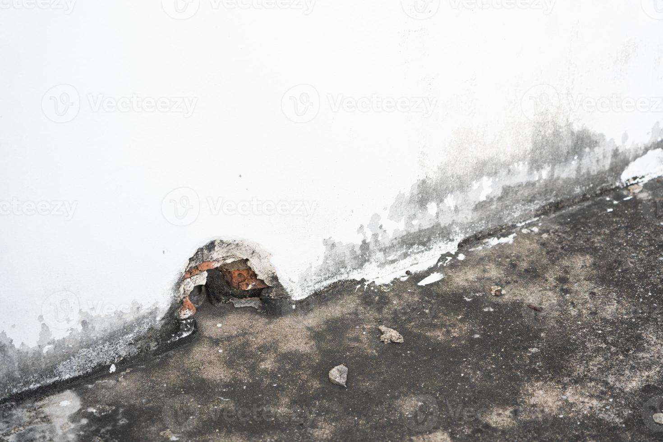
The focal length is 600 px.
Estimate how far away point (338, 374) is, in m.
3.42
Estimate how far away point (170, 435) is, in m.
3.08
